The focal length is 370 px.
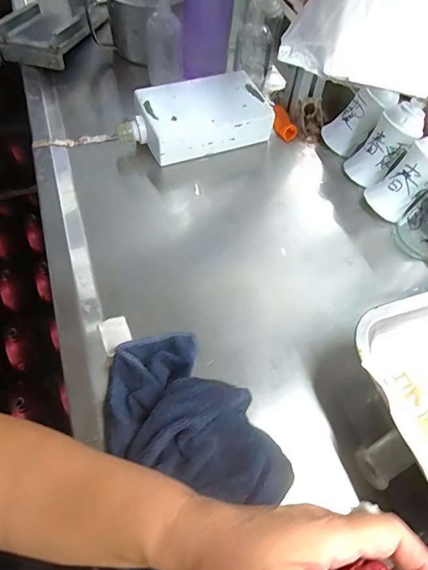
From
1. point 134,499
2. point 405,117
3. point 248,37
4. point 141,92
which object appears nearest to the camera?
point 134,499

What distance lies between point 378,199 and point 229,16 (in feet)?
1.173

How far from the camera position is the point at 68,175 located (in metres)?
0.485

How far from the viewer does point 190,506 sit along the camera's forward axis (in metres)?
0.219

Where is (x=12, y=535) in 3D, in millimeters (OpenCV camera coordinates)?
(-133, 165, 245)

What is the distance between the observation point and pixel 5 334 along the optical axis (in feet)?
2.808

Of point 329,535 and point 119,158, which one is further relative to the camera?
point 119,158

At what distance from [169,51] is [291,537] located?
63.0cm

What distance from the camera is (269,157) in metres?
0.558

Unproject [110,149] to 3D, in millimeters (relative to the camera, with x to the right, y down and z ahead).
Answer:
(-143, -188, 514)

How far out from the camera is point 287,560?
7.31 inches

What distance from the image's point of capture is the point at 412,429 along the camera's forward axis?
10.59 inches

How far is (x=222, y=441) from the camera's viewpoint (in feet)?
0.931

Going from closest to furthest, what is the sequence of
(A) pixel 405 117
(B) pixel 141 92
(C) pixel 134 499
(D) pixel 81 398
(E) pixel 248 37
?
(C) pixel 134 499
(D) pixel 81 398
(A) pixel 405 117
(B) pixel 141 92
(E) pixel 248 37

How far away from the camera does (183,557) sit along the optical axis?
197 millimetres

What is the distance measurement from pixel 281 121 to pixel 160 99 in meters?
0.174

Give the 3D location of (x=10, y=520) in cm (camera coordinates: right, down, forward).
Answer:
(-13.3, 15.3, 24.3)

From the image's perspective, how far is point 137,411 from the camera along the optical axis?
316 mm

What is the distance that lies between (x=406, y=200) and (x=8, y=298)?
2.931 ft

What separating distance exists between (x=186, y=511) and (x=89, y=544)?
2.61 inches

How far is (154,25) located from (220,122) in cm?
19.1

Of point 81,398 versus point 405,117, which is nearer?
point 81,398

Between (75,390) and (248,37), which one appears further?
(248,37)
